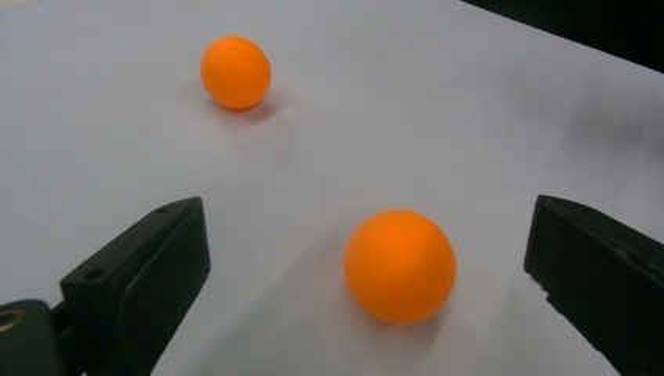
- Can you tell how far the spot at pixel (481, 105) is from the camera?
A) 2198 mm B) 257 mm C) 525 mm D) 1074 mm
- B
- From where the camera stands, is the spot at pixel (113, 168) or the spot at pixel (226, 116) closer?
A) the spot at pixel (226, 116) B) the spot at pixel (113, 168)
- B
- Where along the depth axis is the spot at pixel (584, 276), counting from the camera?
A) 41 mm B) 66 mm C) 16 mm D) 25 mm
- B
